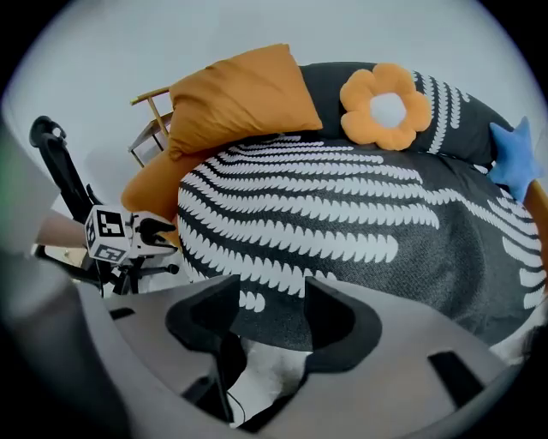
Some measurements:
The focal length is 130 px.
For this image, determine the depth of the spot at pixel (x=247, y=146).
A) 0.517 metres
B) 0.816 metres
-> A
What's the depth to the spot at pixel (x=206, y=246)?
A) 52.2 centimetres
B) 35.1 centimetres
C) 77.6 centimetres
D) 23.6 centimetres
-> D
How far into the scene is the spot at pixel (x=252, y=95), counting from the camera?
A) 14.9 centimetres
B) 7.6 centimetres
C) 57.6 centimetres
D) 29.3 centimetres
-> D
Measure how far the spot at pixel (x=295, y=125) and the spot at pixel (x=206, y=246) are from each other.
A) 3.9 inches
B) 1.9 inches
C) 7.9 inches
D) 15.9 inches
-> D
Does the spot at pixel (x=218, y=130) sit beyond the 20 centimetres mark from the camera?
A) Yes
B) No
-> A
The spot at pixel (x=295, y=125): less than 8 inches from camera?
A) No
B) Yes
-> A
